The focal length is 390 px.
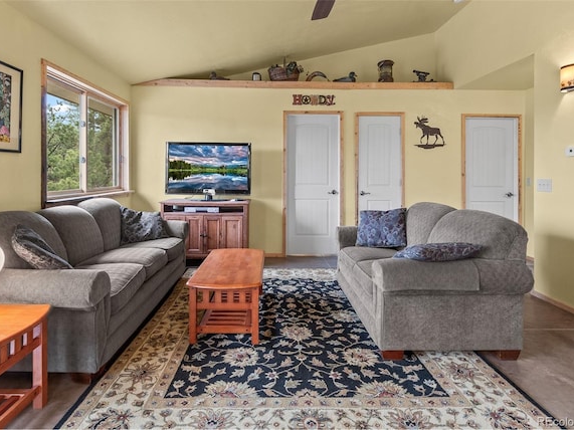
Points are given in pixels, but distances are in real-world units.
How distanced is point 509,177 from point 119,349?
5.67 meters

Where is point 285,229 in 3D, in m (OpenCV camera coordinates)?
(-0.02, 0.22, 5.84)

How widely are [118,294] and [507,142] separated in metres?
5.70

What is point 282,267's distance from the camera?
5062 mm

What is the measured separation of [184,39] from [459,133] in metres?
4.02

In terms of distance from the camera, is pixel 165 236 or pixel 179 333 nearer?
pixel 179 333

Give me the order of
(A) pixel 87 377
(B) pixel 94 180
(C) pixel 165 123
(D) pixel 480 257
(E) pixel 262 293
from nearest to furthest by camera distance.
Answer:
1. (A) pixel 87 377
2. (D) pixel 480 257
3. (E) pixel 262 293
4. (B) pixel 94 180
5. (C) pixel 165 123

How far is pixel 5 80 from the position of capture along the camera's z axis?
9.42ft

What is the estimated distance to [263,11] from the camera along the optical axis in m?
4.09

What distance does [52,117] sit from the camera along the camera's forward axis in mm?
3766

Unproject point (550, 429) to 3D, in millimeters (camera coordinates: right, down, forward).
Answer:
(1193, 973, 1793)

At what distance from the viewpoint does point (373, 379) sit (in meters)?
2.23

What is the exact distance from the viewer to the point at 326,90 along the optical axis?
573 centimetres

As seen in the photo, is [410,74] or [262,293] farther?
[410,74]

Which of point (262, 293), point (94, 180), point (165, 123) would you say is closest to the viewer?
point (262, 293)

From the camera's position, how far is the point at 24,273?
6.92 feet

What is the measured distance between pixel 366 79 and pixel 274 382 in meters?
5.06

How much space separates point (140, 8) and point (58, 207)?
6.18 feet

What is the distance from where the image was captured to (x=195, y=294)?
2.70 meters

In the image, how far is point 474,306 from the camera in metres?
2.43

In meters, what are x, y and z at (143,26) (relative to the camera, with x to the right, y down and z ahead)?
(-1.40, -1.83, 3.78)

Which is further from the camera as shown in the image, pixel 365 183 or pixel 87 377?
pixel 365 183

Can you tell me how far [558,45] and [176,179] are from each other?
4.51 metres
